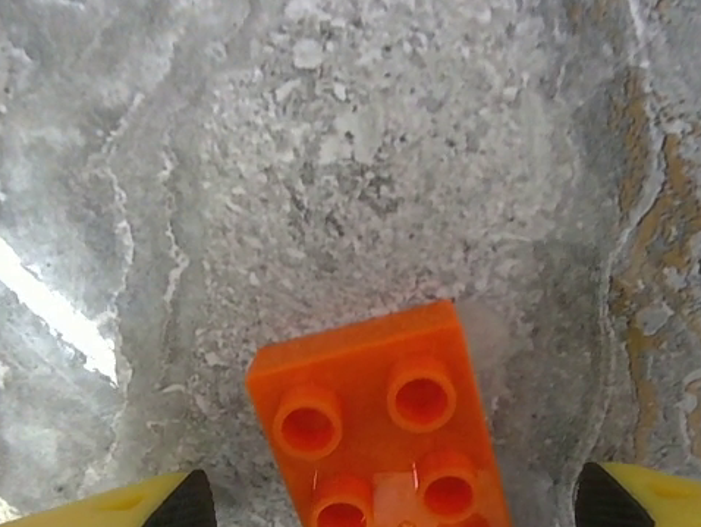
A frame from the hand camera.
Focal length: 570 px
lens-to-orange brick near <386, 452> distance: 8.3 cm.
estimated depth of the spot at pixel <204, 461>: 9.7 cm.
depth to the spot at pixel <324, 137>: 8.1 cm.
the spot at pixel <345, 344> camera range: 8.2 cm.
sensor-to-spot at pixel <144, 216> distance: 8.5 cm.
